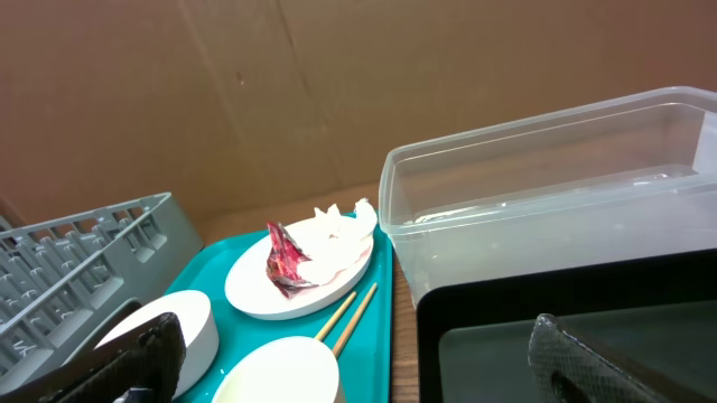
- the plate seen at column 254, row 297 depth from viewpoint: 42.0 cm.
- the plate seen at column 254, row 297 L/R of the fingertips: Left.
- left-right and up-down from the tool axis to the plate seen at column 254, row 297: Left 11.8 cm; down 20.6 cm.
